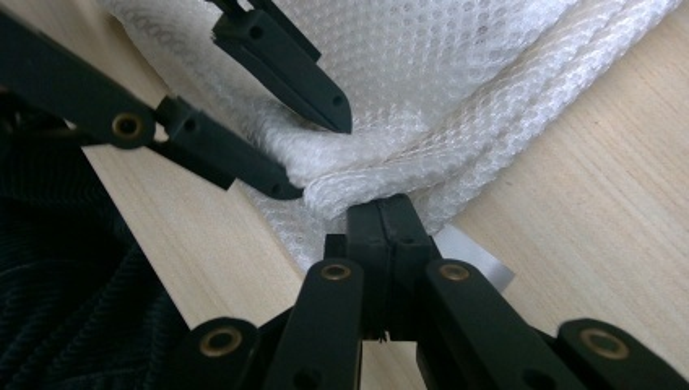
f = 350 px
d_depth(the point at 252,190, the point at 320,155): 1.4 inches
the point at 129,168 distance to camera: 5.3 inches
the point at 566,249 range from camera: 4.2 inches
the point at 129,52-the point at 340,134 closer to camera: The point at 340,134
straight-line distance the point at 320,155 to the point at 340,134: 0.4 inches
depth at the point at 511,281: 4.2 inches
